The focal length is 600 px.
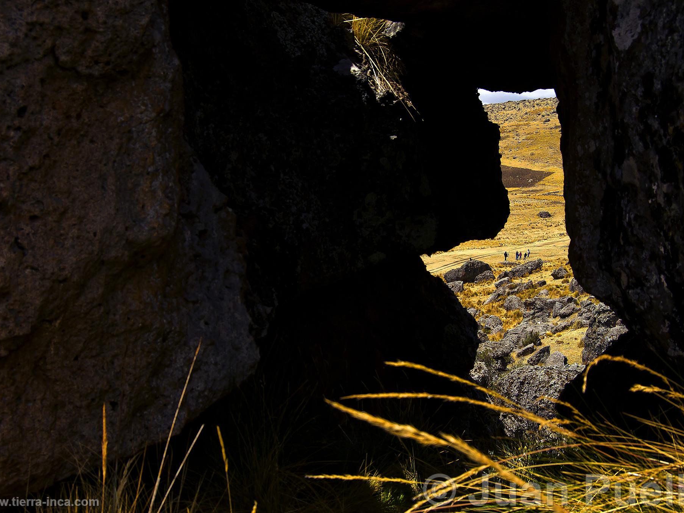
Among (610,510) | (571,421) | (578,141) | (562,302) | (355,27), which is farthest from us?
(562,302)

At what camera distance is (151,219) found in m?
2.26

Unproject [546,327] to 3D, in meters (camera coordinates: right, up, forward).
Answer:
(4.00, -1.39, 11.57)

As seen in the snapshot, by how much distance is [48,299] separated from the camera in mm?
2098

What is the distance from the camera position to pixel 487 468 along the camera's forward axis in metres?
2.55

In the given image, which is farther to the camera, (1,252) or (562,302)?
(562,302)

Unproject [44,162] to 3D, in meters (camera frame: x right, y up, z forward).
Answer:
(-1.04, 0.33, 2.12)

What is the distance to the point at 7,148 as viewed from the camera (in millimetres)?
2038

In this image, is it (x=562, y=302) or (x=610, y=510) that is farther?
(x=562, y=302)

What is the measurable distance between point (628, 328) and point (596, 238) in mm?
788

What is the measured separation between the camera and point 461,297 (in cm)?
1766

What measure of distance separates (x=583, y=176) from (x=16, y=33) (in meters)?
2.66

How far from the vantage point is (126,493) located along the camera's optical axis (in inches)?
85.2

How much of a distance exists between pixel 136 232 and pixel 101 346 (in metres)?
0.44

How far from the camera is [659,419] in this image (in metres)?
3.44

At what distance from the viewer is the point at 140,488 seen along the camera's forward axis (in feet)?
7.27

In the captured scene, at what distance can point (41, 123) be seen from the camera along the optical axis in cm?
212

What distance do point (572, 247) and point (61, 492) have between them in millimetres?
2699

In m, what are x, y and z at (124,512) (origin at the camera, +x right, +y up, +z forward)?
(-0.75, -0.89, 2.09)

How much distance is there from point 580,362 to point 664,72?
6823mm

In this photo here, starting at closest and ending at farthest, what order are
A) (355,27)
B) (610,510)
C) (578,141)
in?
(610,510) < (578,141) < (355,27)

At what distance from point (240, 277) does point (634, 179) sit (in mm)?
1862

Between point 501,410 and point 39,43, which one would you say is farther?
point 39,43
